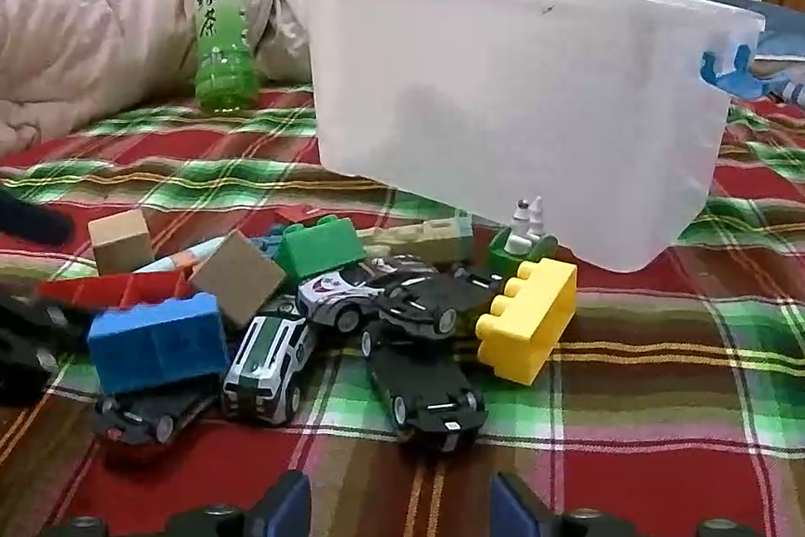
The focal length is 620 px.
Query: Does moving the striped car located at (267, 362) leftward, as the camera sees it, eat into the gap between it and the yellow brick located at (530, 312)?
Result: No.
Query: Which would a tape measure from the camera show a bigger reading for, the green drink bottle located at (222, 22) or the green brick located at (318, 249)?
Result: The green drink bottle.
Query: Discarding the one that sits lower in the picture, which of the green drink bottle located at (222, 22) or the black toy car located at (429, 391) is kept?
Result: The green drink bottle.
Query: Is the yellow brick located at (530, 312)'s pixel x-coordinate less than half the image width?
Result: No.
